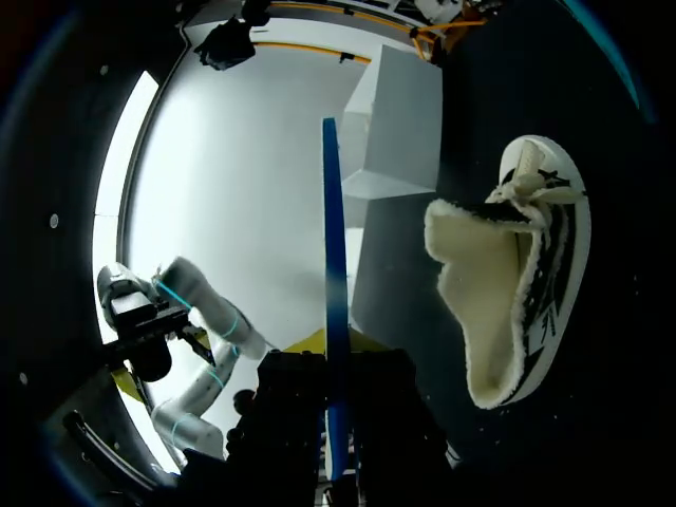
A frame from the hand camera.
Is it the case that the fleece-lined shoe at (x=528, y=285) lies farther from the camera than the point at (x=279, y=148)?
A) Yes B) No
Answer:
B
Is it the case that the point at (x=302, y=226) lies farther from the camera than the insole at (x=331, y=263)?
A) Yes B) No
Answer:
A
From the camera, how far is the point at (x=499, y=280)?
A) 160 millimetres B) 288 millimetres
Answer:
A
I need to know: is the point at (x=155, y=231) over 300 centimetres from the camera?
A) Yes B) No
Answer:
B
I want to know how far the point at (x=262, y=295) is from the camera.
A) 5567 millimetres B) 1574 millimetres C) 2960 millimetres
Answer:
B
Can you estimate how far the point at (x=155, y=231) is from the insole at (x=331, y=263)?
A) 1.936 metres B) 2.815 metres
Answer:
A
